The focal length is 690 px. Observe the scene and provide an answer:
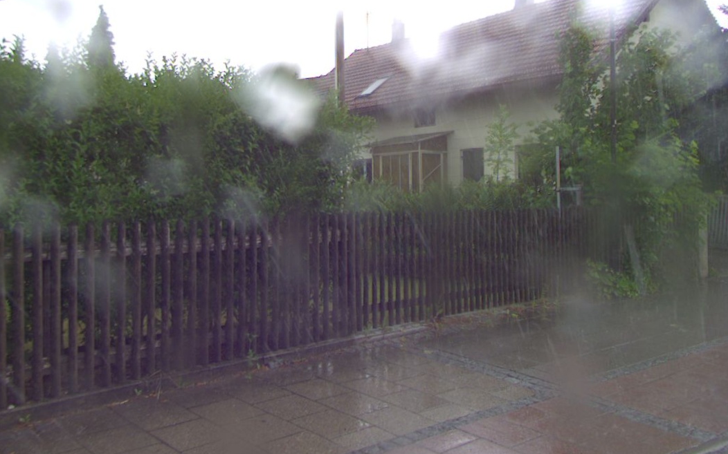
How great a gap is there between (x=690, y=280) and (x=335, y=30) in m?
5.91

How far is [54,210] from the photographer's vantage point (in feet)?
13.6

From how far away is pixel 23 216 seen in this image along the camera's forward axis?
3.99m

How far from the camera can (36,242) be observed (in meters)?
4.05

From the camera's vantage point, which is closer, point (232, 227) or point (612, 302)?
point (232, 227)

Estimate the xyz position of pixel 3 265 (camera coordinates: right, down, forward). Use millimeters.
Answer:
(-2043, 218, 3718)

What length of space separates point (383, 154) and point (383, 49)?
8.21 m

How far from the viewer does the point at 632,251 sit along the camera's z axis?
928 centimetres

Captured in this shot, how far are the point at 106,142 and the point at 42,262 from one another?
0.95 meters

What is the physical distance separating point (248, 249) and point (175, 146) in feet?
3.20

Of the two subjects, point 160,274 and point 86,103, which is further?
point 160,274

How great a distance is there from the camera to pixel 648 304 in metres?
8.85

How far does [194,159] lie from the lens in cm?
486

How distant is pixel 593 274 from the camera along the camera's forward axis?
28.2 ft

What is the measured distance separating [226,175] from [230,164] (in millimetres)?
433

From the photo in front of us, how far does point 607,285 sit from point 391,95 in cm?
1443

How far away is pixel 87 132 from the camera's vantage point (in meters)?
4.18

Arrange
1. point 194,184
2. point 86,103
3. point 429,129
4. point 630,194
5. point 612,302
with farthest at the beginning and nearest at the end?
1. point 429,129
2. point 630,194
3. point 612,302
4. point 194,184
5. point 86,103

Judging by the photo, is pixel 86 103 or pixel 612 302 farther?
pixel 612 302

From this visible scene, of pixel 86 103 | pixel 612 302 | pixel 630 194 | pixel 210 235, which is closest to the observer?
pixel 86 103

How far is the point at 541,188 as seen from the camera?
997 centimetres

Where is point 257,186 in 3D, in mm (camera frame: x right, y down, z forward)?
(-854, -312, 5403)

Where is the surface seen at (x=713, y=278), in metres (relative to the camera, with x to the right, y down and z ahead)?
(5.04, 0.70, 10.72)
